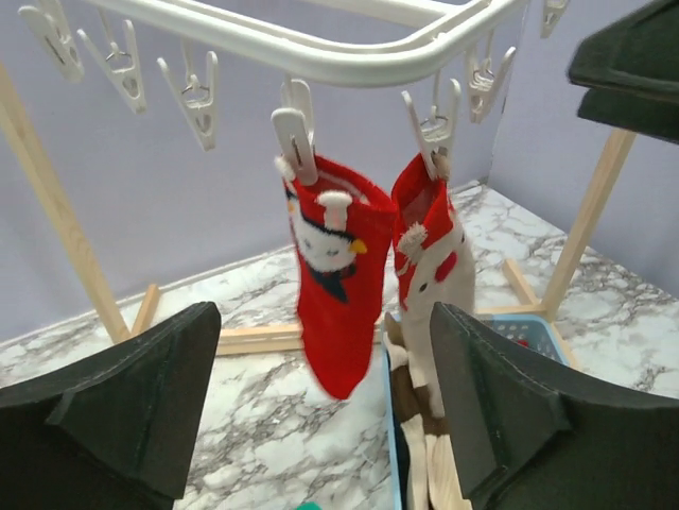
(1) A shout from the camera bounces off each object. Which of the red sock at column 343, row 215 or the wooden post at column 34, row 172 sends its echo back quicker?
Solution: the red sock
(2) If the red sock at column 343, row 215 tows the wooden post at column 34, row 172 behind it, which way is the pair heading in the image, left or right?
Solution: right
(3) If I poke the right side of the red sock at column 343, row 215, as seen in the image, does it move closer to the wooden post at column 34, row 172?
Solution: yes
